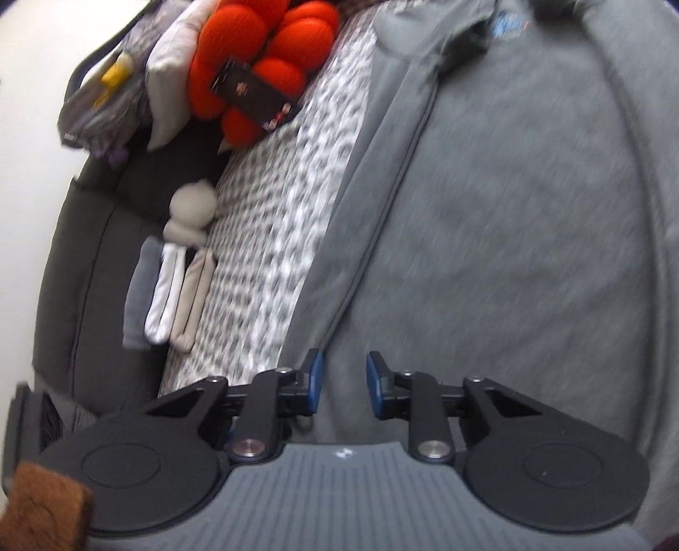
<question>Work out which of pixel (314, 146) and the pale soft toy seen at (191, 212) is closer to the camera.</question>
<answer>pixel (314, 146)</answer>
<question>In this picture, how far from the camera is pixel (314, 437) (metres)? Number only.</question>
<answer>0.189</answer>
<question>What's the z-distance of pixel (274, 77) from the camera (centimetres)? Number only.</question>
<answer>43.4</answer>
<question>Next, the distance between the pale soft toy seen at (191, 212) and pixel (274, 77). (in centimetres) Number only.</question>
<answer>31.2</answer>
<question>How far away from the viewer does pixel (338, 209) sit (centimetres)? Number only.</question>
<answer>24.7</answer>
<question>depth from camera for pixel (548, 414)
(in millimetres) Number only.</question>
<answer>60</answer>
